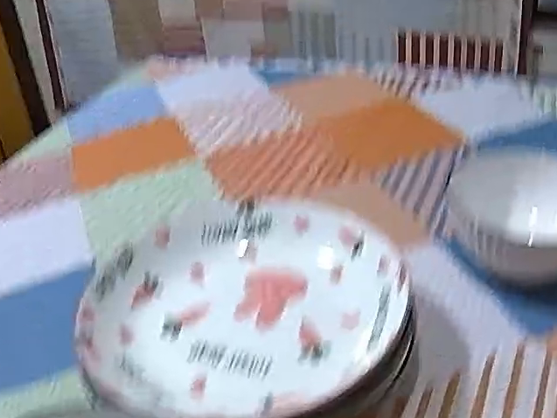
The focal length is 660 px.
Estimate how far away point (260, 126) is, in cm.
67.0
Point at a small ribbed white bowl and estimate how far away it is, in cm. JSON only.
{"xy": [531, 216], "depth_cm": 46.5}
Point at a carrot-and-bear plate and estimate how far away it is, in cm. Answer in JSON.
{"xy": [247, 303], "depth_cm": 41.5}
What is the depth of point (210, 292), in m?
0.427
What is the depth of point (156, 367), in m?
0.374
